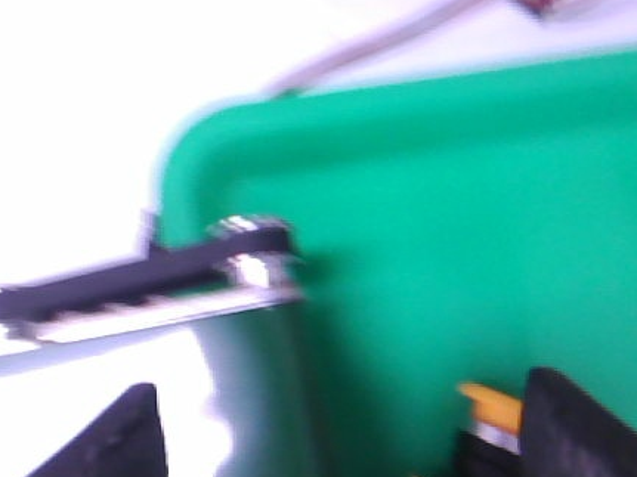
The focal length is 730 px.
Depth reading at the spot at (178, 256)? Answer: approx. 24.2 centimeters
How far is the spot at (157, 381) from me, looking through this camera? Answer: approx. 22.4 centimeters
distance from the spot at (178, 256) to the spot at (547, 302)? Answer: approx. 15.4 centimeters
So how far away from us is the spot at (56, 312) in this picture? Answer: approx. 24.2 centimeters
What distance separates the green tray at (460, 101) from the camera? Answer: approx. 29.1 centimeters
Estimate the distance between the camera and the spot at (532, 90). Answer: approx. 29.2 centimeters
